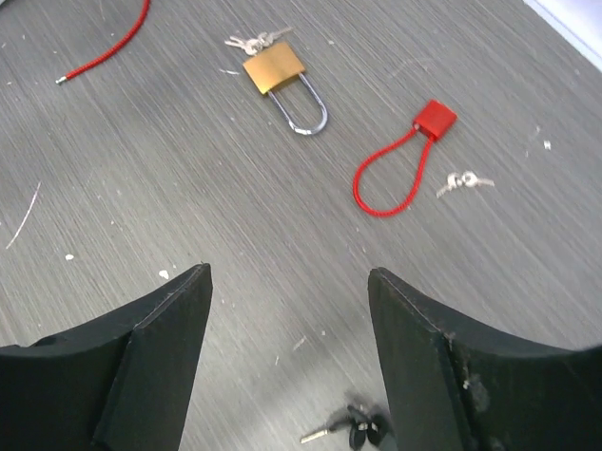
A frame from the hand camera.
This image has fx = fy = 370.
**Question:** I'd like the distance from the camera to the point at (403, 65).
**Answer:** approximately 42.4 cm

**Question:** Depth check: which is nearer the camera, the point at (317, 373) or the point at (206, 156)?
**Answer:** the point at (317, 373)

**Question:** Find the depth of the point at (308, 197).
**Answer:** approximately 39.1 cm

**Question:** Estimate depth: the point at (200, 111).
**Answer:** approximately 42.1 cm

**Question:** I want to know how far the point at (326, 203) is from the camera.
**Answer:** approximately 38.9 cm

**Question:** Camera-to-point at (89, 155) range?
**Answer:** approximately 41.4 cm

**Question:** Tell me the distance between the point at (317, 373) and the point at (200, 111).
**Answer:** approximately 30.6 cm

